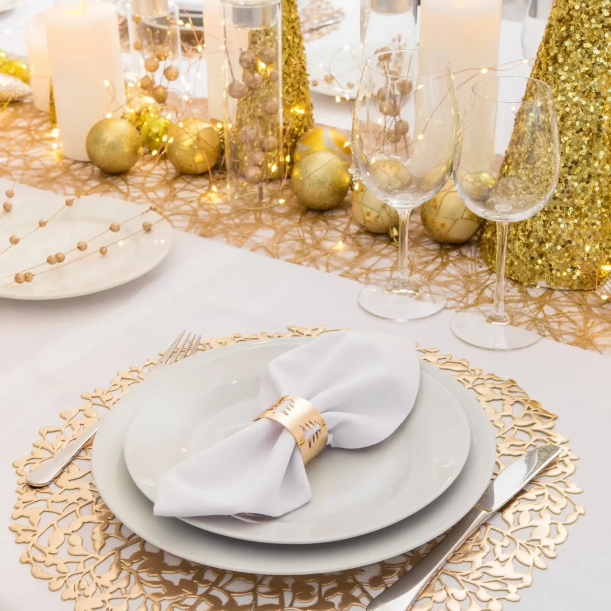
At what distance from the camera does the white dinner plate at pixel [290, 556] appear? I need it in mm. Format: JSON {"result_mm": 765}
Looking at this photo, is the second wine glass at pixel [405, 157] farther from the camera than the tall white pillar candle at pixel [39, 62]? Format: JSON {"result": false}
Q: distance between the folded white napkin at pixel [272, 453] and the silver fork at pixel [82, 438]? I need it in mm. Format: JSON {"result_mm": 163}
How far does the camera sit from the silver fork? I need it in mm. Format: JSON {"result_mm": 886}
